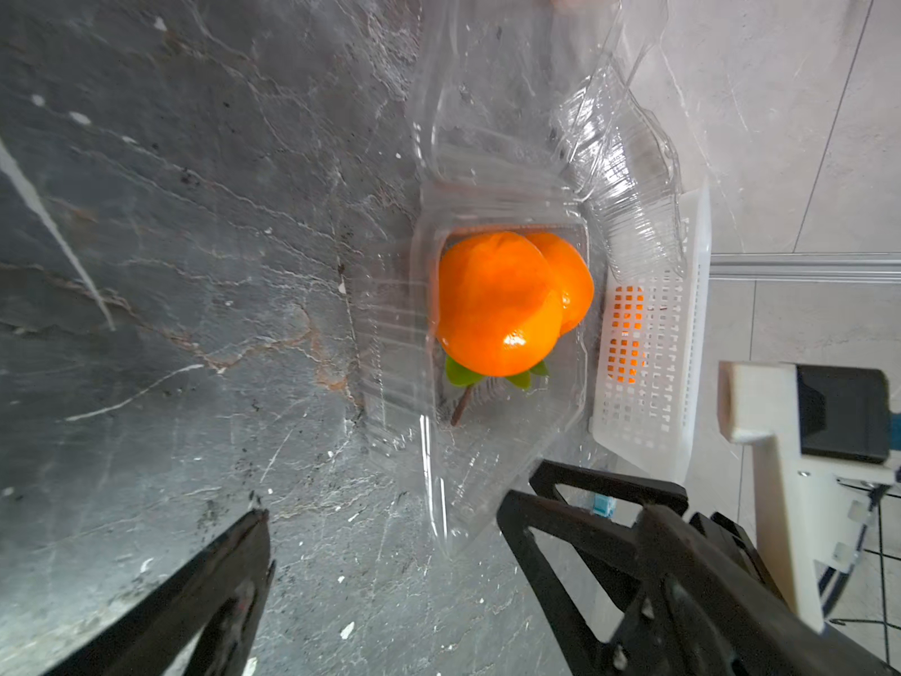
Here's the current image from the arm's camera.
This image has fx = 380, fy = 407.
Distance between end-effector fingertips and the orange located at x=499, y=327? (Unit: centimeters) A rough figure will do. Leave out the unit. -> 9
